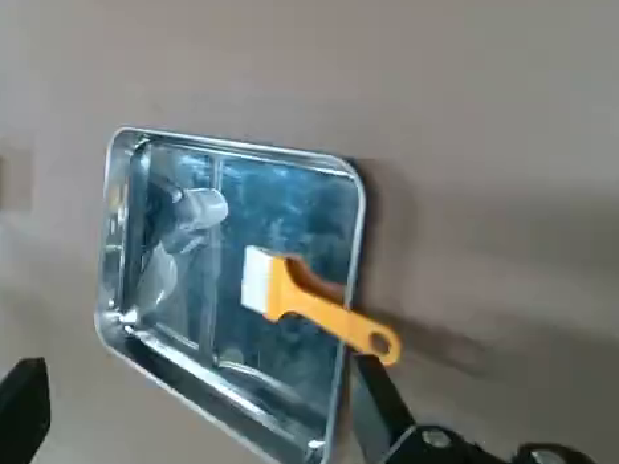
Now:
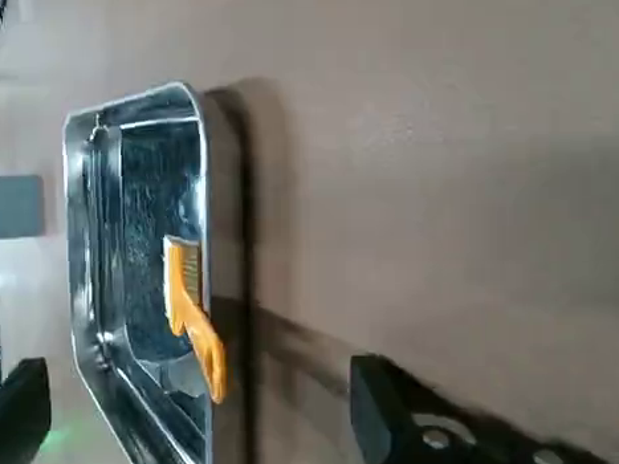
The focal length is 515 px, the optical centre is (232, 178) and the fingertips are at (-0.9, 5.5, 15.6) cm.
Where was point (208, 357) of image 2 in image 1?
[373, 337]
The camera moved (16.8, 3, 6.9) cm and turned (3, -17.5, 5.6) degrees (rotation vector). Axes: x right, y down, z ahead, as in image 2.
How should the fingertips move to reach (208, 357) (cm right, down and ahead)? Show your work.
Same point in image 1: (373, 337)
Lens distortion: small
With the camera's turn undone = (373, 337) rotated by (-3, 17.5, -5.6) degrees = (589, 369)
Disparity in x = 589 − 208 = 381 px
Pixels from centre = 589 − 232 = 357 px
Depth = (focal length × move right − pixels from centre × move ahead) / disparity = (515 × 16.8 − 357 × 6.9) / 381 = (8652 − 2463.3) / 381 = 6188.7 / 381 = 16.2 cm
Right of the camera = (x − centre x) × depth / focal length = (208 − 232) × 16.2 / 515 = -0.8 cm
Down from the camera = (y − centre y) × depth / focal length = (357 − 178) × 16.2 / 515 = 5.6 cm
From the fingertips = (right, down, depth) − fingertips = (-0.8, 5.6, 16.2) − (-0.9, 5.5, 15.6) = (0.1, 0.1, 0.6) cm
Is that point where the fingertips would close? maybe
